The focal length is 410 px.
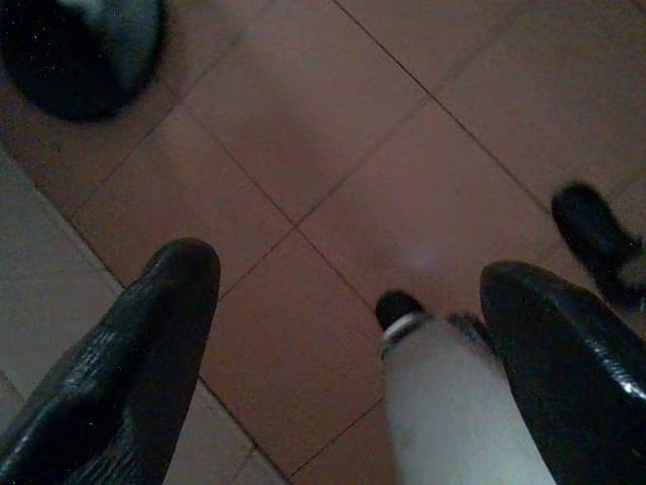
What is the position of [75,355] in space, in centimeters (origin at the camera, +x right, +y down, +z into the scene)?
(-3.7, 1.7, 6.0)

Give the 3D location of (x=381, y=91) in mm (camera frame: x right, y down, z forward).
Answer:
(82, -225, 623)

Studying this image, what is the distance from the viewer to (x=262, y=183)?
661 mm

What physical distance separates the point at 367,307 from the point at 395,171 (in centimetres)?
21.4

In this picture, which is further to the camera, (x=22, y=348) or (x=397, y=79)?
(x=397, y=79)

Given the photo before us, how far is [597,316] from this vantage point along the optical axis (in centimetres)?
6.8

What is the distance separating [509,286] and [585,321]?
0.021 m

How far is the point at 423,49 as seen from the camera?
61.1 cm

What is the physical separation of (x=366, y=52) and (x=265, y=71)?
0.161 m

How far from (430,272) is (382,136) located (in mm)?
216

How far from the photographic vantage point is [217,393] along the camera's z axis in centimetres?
68.0

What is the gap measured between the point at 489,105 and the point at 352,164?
0.215 meters

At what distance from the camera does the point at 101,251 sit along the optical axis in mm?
704

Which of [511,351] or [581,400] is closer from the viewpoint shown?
[581,400]

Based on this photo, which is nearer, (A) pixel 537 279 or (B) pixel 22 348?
(A) pixel 537 279

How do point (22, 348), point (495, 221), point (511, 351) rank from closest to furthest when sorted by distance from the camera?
point (511, 351), point (22, 348), point (495, 221)

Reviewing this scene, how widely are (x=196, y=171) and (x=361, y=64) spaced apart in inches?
12.37

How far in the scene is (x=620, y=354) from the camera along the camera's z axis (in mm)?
61

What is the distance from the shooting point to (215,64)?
66.7 centimetres

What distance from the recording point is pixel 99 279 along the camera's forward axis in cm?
66.4

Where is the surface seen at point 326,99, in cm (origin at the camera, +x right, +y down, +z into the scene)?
(-0.1, -21.8, 63.8)

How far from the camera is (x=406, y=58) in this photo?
2.021 feet

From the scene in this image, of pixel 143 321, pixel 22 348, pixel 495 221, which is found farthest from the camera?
pixel 495 221
